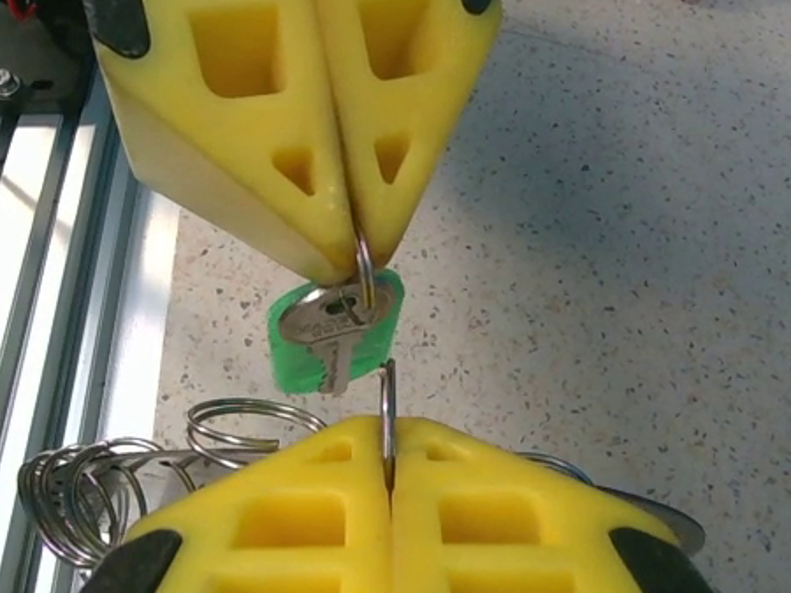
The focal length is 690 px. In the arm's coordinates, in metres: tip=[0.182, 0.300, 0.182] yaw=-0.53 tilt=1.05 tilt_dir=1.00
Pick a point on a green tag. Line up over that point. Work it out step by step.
Green tag: pixel (299, 372)
Where the gripper would land: (361, 578)
Error right in the image ≈ -0.014 m
Error up in the image ≈ 0.014 m
Image right, in the arm's axes = (cos(yaw), sin(yaw)) = (cos(-0.53), sin(-0.53)) = (0.863, -0.506)
Image up, in the arm's axes = (-sin(yaw), cos(yaw)) = (0.506, 0.863)
Move = error right × image right + error up × image up = -0.014 × (0.863, -0.506) + 0.014 × (0.506, 0.863) = (-0.005, 0.019) m
Target = tip + move = (0.182, 0.300) + (-0.005, 0.019) = (0.177, 0.319) m
Distance to move = √((-0.005)² + 0.019²) = 0.01965 m
Lined up before moving (within 0.02 m)? 0.01965 < 0.02, so yes
